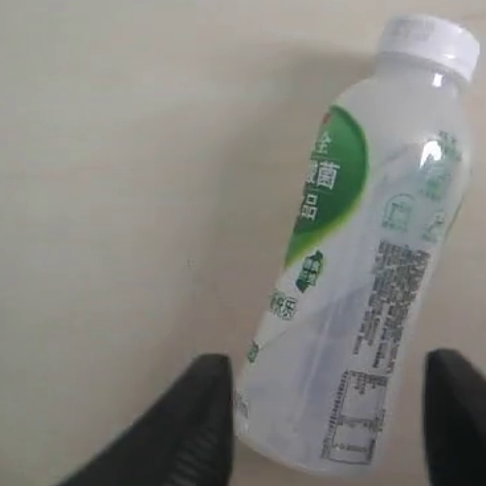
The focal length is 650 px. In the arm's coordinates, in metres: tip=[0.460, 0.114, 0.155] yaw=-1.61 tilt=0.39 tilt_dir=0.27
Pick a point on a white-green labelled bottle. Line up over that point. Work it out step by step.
White-green labelled bottle: at (363, 257)
Going straight down, the gripper lands at: (359, 317)
Offset right in the image ≈ 0.001 m
Offset up in the image ≈ 0.022 m
Image right, in the arm's axes = (cos(yaw), sin(yaw)) = (cos(-1.61), sin(-1.61)) = (-0.039, -0.999)
Image up, in the arm's axes = (-sin(yaw), cos(yaw)) = (0.999, -0.039)
Move = offset right × image right + offset up × image up = 0.001 × (-0.039, -0.999) + 0.022 × (0.999, -0.039) = (0.022, -0.002) m
New position = tip + move = (0.460, 0.114) + (0.022, -0.002) = (0.482, 0.112) m
Distance to move = √(0.022² + (-0.002)²) = 0.022 m
Lined up to begin with (within 0.02 m)? 0.022 ≥ 0.02, so no
